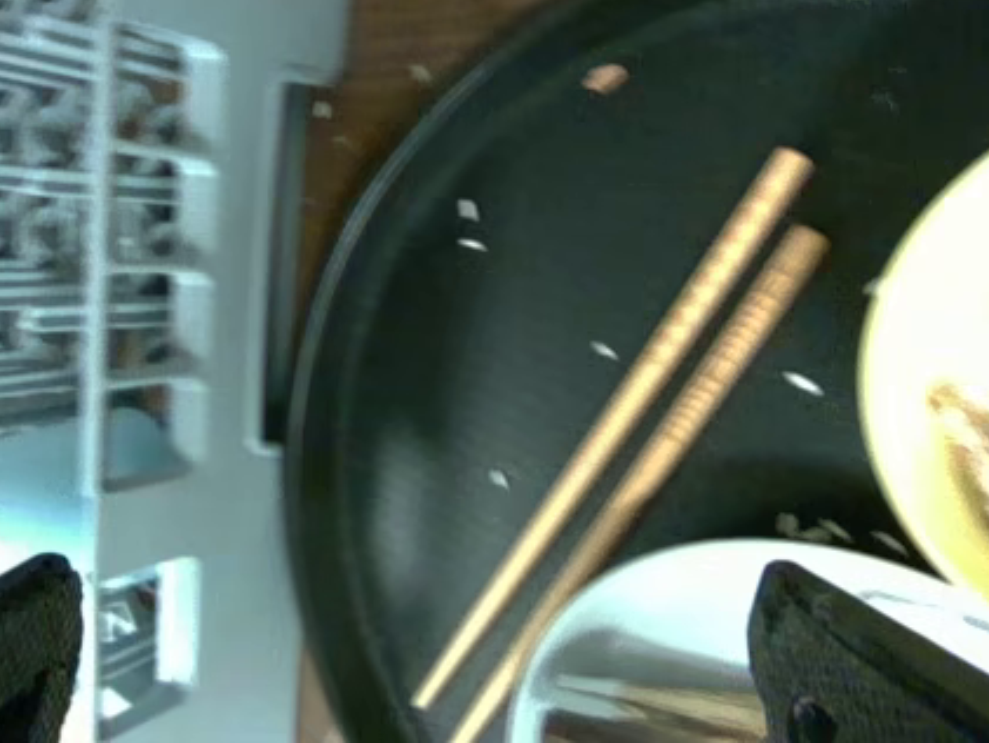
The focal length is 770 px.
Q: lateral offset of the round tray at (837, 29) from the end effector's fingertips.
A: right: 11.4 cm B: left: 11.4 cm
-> A
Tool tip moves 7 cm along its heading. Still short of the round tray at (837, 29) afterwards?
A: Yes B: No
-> A
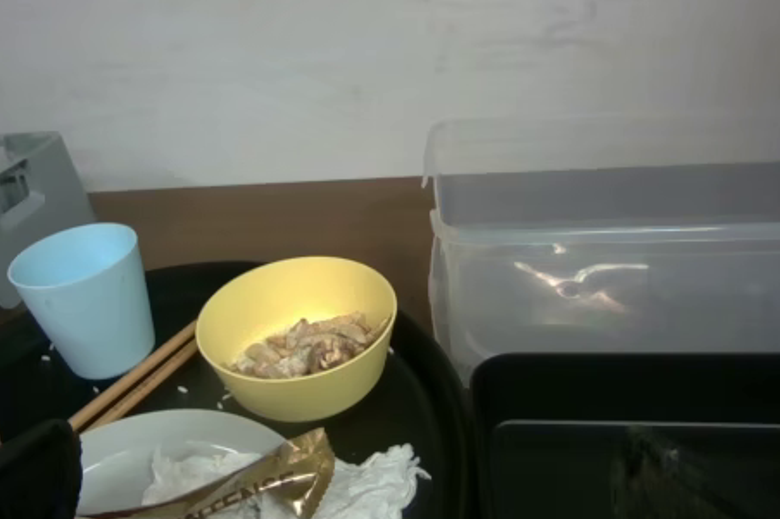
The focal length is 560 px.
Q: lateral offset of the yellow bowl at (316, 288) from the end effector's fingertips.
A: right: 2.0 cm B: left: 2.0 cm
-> B
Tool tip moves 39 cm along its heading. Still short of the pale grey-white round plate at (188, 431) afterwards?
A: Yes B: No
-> B
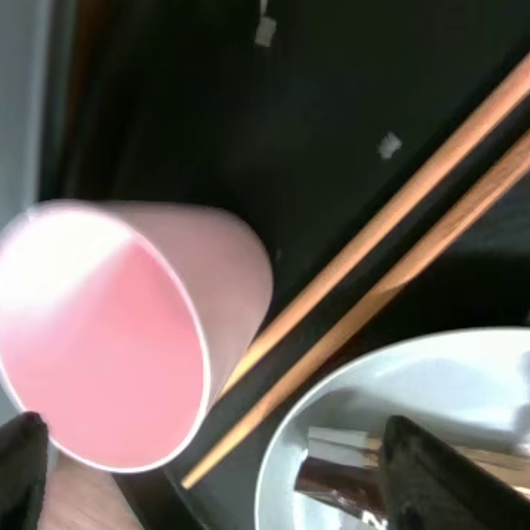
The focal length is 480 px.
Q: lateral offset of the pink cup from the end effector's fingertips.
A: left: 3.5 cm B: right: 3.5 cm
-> A
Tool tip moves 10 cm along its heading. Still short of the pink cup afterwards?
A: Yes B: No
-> B
